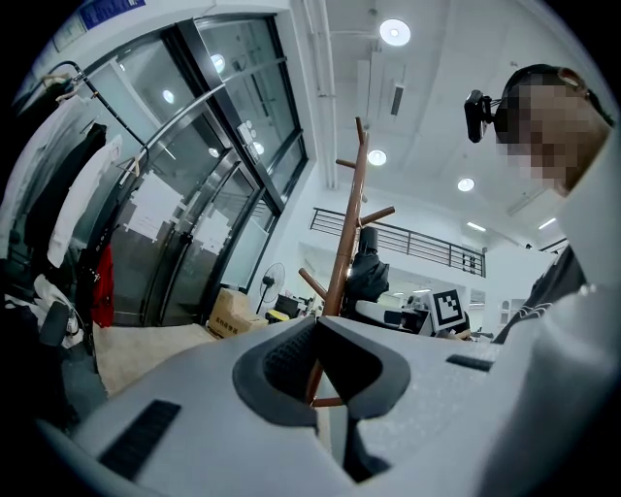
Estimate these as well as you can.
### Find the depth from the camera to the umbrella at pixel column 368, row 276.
23.7 cm

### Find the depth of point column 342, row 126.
329.9 cm

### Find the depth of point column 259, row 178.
220.2 cm

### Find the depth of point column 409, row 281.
414.3 cm

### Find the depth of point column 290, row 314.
276.5 cm

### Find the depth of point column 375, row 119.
282.2 cm

